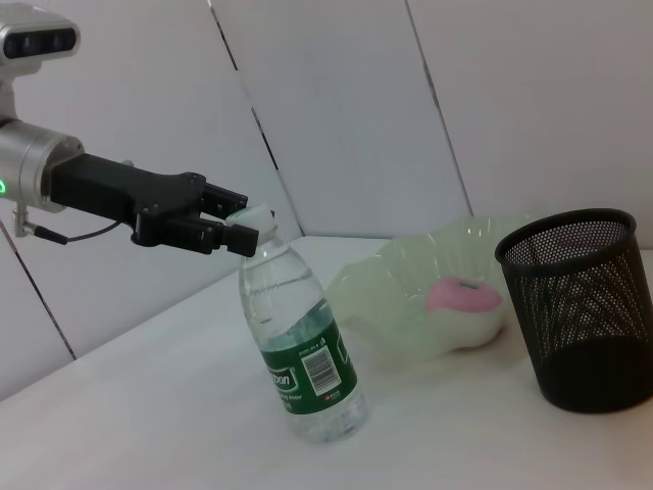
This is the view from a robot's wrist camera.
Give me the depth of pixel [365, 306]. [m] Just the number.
0.587
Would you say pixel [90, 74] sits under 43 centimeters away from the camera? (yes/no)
No
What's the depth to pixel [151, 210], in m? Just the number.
0.405
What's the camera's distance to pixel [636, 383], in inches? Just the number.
14.6
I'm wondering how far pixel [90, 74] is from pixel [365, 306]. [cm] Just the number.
53.0
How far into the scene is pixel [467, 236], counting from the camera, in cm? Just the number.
61.6
